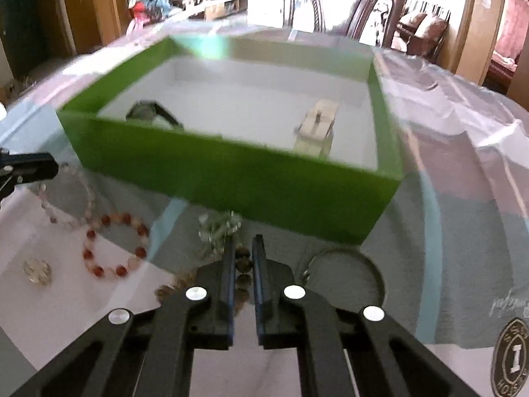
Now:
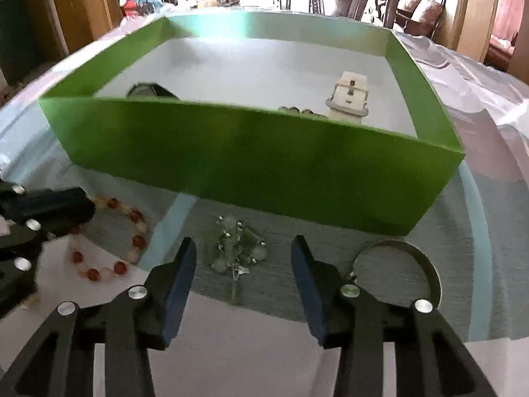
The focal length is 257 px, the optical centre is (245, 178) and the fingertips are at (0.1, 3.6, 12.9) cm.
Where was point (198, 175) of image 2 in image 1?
[187, 184]
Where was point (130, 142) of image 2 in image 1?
[131, 154]
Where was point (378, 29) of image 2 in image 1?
[364, 55]
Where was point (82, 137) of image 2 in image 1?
[91, 146]
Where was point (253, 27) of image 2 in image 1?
[250, 51]
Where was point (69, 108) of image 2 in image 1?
[80, 121]
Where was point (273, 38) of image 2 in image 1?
[266, 62]
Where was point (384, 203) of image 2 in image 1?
[335, 217]
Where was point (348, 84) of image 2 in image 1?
[315, 115]
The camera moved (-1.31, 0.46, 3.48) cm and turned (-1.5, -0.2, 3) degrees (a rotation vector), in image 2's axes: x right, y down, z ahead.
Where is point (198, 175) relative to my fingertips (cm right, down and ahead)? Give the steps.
In image 1: (187, 184)
Lens distortion: small
With the camera's turn undone = (187, 184) rotated by (1.5, 0.2, -3) degrees = (188, 180)
Disparity in x = 188 - 198 = -10 px
Pixels from centre = 188 - 245 = -57 px
Depth = (focal length * move right - pixels from centre * move ahead) / disparity = (257 * (-1.31) - (-57) * 3.48) / (-10) = (-336.67 - (-198.36)) / (-10) = -138.31 / (-10) = 13.8 cm
Right of the camera = (x - centre x) * depth / focal length = (198 - 245) * 13.8 / 257 = -2.5 cm
Down from the camera = (y - centre y) * depth / focal length = (175 - 178) * 13.8 / 257 = -0.2 cm
Offset = (right, down, depth) - fingertips = (-2.5, -0.2, 13.8) - (0.1, 3.6, 12.9) = (-2.6, -3.8, 0.9) cm
If I closed now, would that point be between the fingertips? no
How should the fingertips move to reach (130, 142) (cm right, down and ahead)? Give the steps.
In image 1: (131, 154)
Lens distortion: too large to triangulate
Estimated depth: about 14.2 cm
Right of the camera: about -6.9 cm
Down from the camera: about -2.2 cm
Offset = (right, down, depth) - fingertips = (-6.9, -2.2, 14.2) - (0.1, 3.6, 12.9) = (-7.0, -5.8, 1.3) cm
If I closed now, would that point be between the fingertips? no
